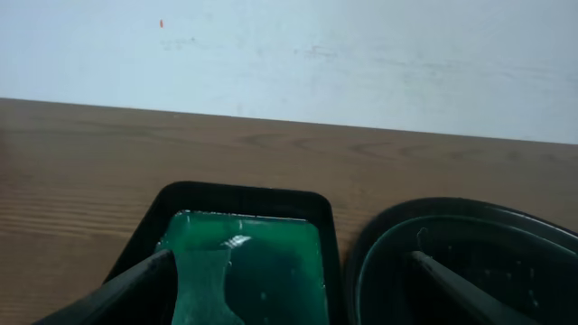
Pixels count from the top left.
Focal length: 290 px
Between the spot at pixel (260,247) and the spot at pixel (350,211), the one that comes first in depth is the spot at pixel (260,247).
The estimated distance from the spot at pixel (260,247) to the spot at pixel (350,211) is 0.13 m.
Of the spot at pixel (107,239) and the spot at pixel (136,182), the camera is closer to the spot at pixel (107,239).
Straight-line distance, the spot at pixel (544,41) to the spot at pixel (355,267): 0.60 m.
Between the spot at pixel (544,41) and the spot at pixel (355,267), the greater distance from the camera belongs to the spot at pixel (544,41).
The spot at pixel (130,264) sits 0.25 m from the camera.
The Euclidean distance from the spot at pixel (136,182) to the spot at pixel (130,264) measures 0.17 m.
